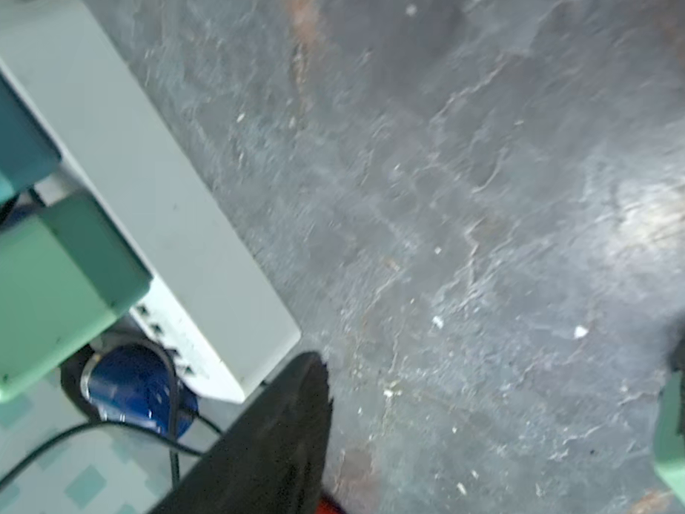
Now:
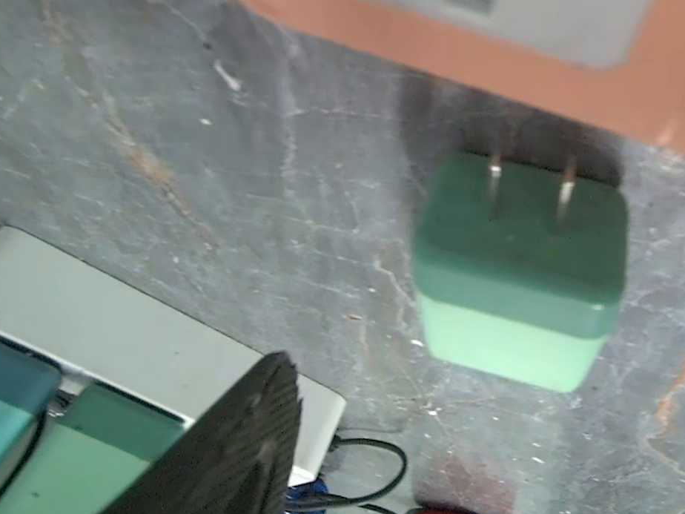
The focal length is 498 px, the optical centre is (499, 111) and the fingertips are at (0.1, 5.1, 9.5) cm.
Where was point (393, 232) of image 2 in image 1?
[517, 210]
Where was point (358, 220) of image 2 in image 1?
[489, 181]
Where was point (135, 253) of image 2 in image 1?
[199, 89]
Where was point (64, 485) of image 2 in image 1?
[16, 284]
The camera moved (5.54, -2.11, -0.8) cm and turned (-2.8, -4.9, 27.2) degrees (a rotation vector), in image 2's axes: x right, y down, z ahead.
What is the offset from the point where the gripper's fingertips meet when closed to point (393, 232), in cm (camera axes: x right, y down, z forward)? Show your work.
Same point in image 1: (517, 210)
Lens distortion: small
Without the rotation = (517, 210) rotated by (2.8, 4.9, -27.2) degrees = (596, 158)
Parallax in x = 596 − 393 = 203 px
Pixels from centre = 596 − 499 = 97 px
Depth = (focal length × move right − pixels from centre × move ahead) ÷ parallax = (498 × 5.54 − 97 × (-0.8)) ÷ 203 = (2758.92 − (-77.6)) ÷ 203 = 2836.52 ÷ 203 = 14.0 cm
Right of the camera ≈ -3.0 cm
Down from the camera ≈ 3.2 cm
Offset = (right, down, depth) − fingertips = (-3.0, 3.2, 14.0) − (0.1, 5.1, 9.5) = (-3.1, -1.9, 4.5) cm
Would closing now pinch that exact spot? no
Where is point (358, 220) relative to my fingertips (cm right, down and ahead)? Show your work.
Same point in image 1: (489, 181)
Lens distortion: small
Without the rotation = (489, 181) rotated by (2.8, 4.9, -27.2) degrees = (557, 144)
Parallax in x = 557 − 358 = 199 px
Pixels from centre = 557 − 499 = 58 px
Depth = (focal length × move right − pixels from centre × move ahead) ÷ parallax = (498 × 5.54 − 58 × (-0.8)) ÷ 199 = (2758.92 − (-46.4)) ÷ 199 = 2805.32 ÷ 199 = 14.1 cm
Right of the camera ≈ -4.0 cm
Down from the camera ≈ 2.9 cm
Offset = (right, down, depth) − fingertips = (-4.0, 2.9, 14.1) − (0.1, 5.1, 9.5) = (-4.1, -2.2, 4.6) cm
Would closing now pinch that exact spot? no
